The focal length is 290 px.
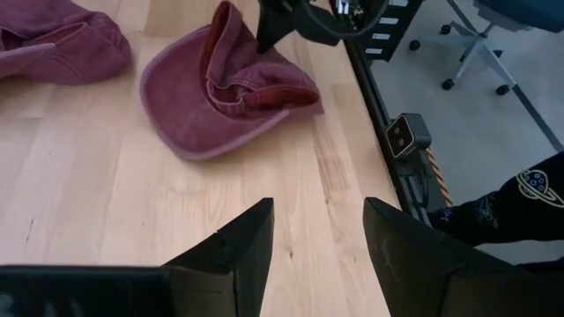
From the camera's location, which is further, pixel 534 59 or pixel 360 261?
pixel 534 59

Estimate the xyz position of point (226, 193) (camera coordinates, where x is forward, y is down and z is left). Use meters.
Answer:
(0.323, 0.036, 0.066)

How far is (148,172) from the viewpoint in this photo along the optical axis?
322 mm

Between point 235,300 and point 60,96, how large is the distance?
409 millimetres

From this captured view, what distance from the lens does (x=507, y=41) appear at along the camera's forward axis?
219.7 cm

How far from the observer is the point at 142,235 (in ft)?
0.941

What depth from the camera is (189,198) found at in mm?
314

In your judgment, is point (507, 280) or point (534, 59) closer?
point (507, 280)

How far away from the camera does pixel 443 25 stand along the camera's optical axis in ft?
7.018

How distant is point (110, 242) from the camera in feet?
0.913

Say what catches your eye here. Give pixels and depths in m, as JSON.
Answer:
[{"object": "brim", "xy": [189, 132], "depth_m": 0.339}]

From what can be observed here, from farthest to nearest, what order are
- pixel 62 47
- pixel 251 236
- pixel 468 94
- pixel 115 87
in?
pixel 468 94 → pixel 115 87 → pixel 62 47 → pixel 251 236

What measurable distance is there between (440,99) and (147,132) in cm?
182.3

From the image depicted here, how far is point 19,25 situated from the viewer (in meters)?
0.361

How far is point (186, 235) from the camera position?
29.3 centimetres

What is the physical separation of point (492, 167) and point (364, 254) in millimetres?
1581

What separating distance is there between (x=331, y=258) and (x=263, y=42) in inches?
11.64

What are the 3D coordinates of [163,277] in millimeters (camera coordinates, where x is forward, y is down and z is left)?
(38, 16, 16)
